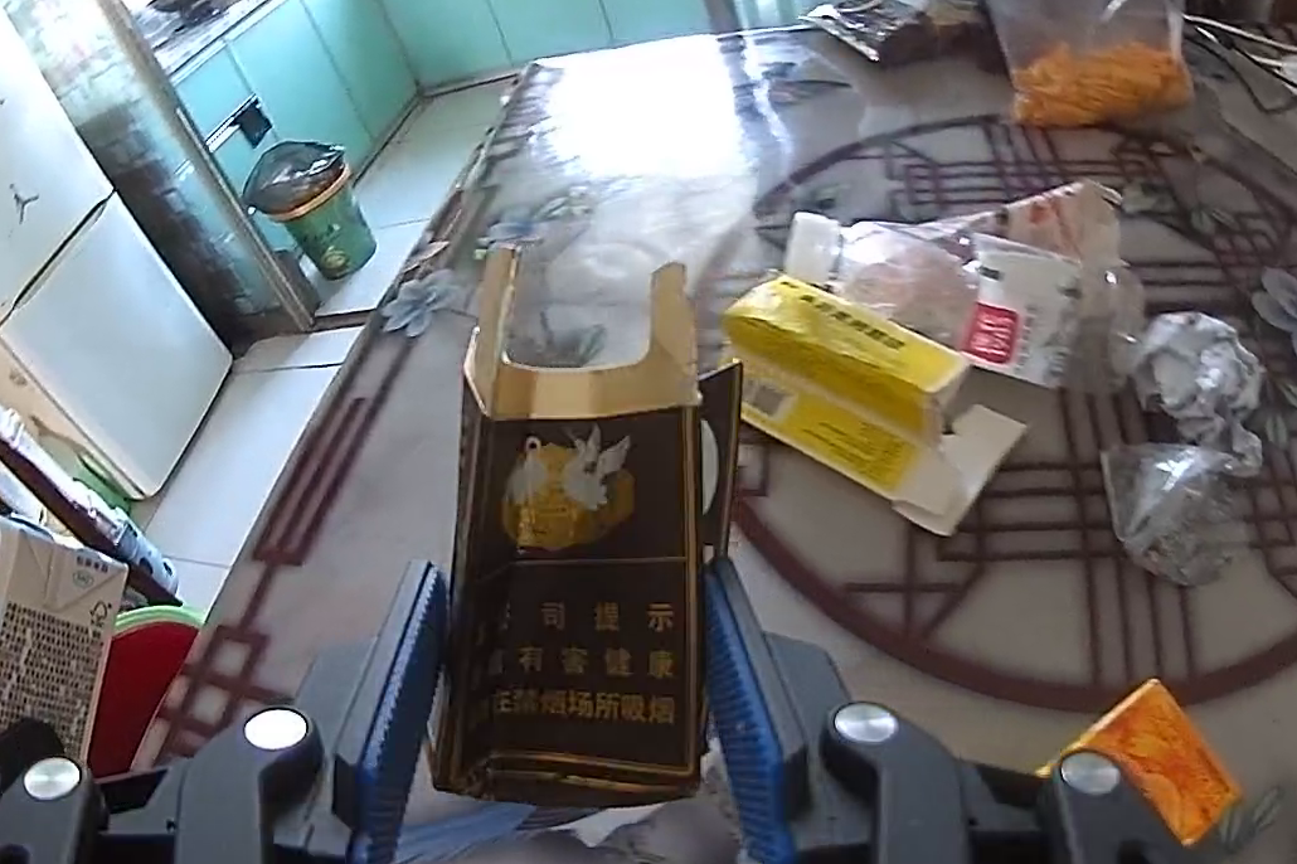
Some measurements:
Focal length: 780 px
What's the z-distance of the green kitchen bin from the camera (m)? Roughly is fine.
1.98 m
What depth does the camera see the milk carton at (m)? Roughly is fine.
0.16 m
Could a parallel gripper set to 0.1 m close around the green kitchen bin?
Nope
